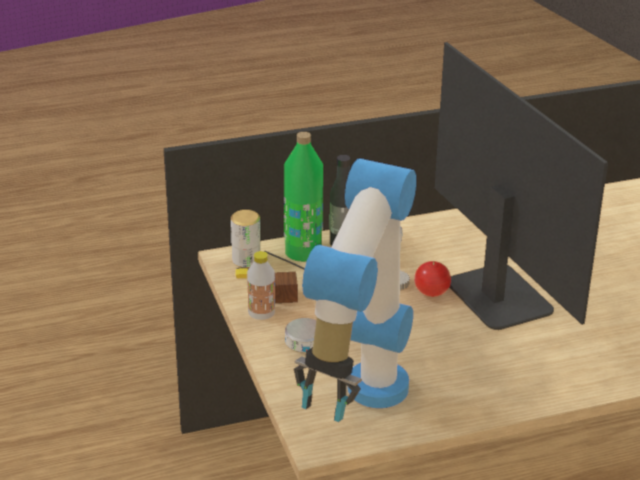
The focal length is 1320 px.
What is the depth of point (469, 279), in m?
3.008
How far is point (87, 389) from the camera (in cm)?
393.9
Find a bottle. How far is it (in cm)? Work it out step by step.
Pixel: (303, 200)
Edges: (284, 197), (322, 197)
Span in pixels = 322 - 284 = 38 px
Physical span ≈ 8.7 cm
Distance from the camera = focal length · physical span / span in pixels = 1320 · 8.7 / 38 = 302.2 cm
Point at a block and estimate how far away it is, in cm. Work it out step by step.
Pixel: (286, 287)
Edges: (286, 272), (286, 302)
Span in pixels = 302 - 272 = 30 px
Physical span ≈ 6.7 cm
Distance from the camera = focal length · physical span / span in pixels = 1320 · 6.7 / 30 = 294.8 cm
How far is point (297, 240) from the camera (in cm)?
305.3
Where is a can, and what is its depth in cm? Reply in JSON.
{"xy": [300, 334], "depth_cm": 278.2}
